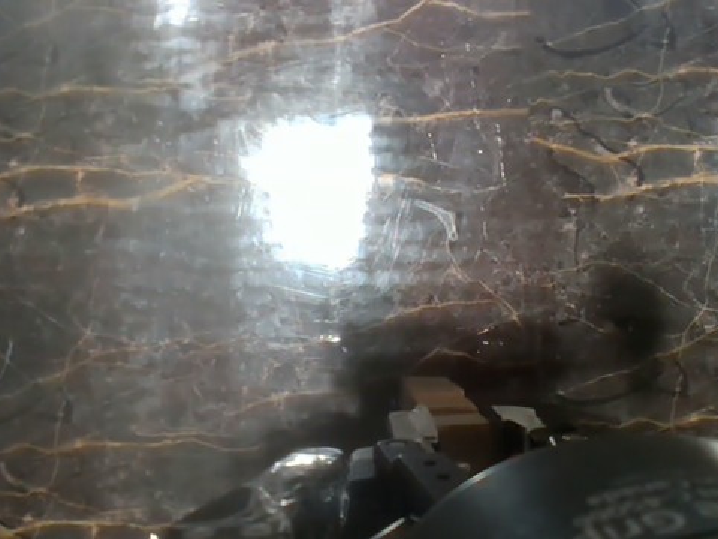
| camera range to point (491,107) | 28.7 centimeters |
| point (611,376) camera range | 28.9 centimeters |
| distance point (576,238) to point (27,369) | 23.5 centimeters |
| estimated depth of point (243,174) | 28.2 centimeters |
